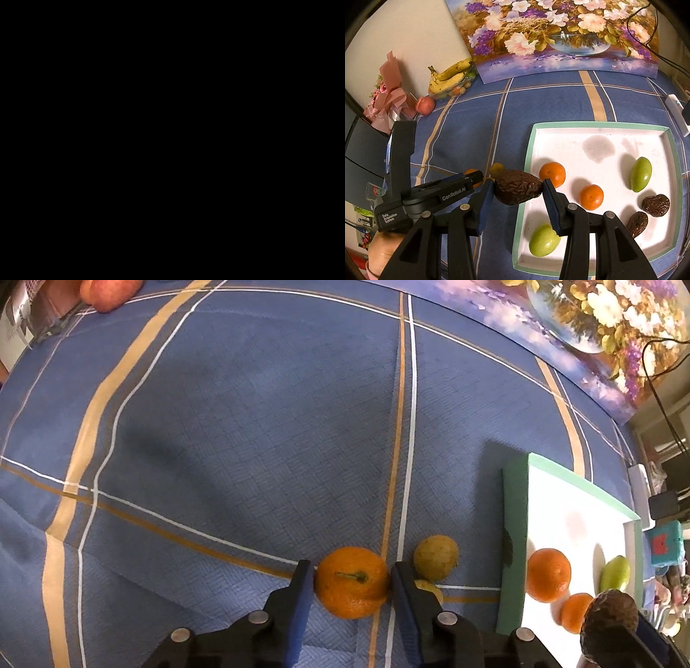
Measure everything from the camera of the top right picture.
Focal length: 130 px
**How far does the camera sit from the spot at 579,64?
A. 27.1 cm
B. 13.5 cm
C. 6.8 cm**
A. 27.1 cm

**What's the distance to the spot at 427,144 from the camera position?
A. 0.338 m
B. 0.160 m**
A. 0.338 m

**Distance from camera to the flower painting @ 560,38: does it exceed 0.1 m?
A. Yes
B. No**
A. Yes

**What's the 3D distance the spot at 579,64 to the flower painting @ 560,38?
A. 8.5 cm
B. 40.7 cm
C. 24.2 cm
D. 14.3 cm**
A. 8.5 cm

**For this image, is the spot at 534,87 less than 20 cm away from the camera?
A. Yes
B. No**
B. No

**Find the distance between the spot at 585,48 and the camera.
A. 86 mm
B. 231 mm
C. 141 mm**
B. 231 mm

